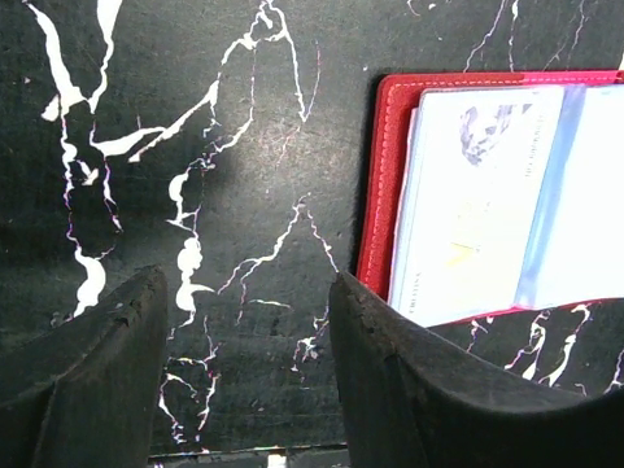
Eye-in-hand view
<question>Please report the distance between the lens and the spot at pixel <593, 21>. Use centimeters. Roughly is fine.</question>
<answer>I'd estimate 21 cm.</answer>
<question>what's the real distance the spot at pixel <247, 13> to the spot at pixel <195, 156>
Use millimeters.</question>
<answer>Best guess: 47 mm.</answer>
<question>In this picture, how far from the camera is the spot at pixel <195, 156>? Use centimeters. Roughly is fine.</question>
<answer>Approximately 18 cm.</answer>
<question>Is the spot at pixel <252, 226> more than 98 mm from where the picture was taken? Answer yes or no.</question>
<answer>Yes</answer>
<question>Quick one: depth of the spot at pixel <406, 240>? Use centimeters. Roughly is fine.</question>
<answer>Approximately 21 cm.</answer>
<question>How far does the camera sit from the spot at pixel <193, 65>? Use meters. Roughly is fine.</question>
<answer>0.17 m.</answer>
